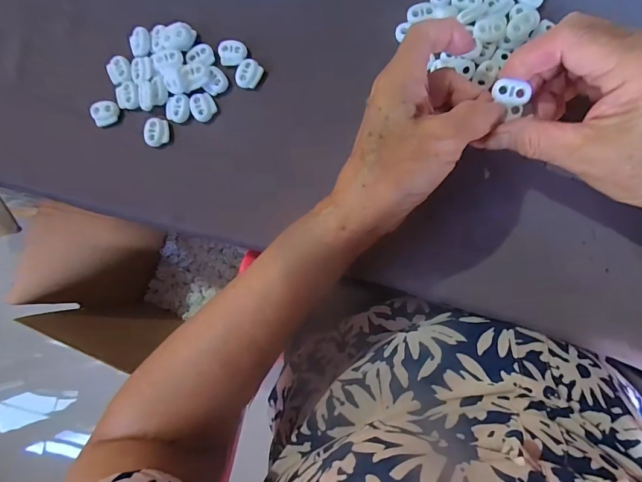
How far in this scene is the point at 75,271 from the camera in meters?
0.71

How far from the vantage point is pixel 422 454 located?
18.7cm

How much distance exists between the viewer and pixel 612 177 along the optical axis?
0.613 feet

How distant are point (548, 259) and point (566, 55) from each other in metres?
0.14

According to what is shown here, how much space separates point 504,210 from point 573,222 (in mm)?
48

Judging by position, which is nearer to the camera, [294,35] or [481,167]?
[481,167]

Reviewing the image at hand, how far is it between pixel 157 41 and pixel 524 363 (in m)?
0.36

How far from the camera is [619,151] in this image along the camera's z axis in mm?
178

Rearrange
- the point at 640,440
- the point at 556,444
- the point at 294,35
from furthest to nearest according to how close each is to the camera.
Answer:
the point at 294,35 > the point at 640,440 > the point at 556,444

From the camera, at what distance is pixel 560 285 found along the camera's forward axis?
250 mm

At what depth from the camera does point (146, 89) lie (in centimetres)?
31.1

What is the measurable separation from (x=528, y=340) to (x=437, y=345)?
6.6 cm

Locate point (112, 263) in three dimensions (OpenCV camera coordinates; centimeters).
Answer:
(-40.9, 4.5, 78.3)

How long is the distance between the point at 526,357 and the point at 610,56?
0.603 feet

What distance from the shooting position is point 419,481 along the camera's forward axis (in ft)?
0.56

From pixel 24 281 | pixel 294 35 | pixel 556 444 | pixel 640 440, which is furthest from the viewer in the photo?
pixel 24 281

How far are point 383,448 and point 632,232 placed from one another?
0.698 feet

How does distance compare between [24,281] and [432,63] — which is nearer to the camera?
[432,63]

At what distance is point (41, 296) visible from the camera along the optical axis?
2.125 ft

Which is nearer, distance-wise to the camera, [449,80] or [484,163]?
[449,80]

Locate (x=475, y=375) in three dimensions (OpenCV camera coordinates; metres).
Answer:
(0.104, 0.090, 0.237)

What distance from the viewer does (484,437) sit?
202 mm

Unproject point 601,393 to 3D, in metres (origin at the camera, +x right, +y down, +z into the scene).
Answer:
(0.191, 0.103, 0.231)
